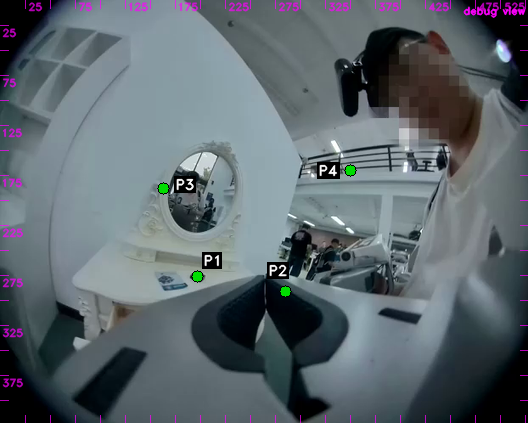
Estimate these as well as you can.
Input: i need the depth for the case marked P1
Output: 1.9 ft
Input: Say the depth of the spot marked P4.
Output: 10.2 ft
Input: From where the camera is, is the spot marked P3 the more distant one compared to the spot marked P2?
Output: yep
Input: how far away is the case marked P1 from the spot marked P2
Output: 2.2 ft
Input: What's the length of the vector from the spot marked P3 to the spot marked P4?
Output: 13.2 ft
